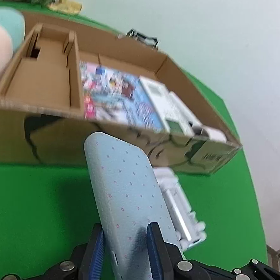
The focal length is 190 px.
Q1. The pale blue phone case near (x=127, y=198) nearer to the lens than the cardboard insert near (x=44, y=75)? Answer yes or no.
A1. Yes.

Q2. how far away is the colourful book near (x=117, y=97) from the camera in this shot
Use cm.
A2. 29 centimetres.

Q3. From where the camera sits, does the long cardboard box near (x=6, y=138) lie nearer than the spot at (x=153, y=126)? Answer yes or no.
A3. Yes.

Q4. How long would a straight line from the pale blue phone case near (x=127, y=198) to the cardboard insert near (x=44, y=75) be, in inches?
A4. 8 inches.

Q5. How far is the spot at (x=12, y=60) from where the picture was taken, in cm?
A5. 18 centimetres.

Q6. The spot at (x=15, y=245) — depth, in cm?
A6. 13 centimetres.

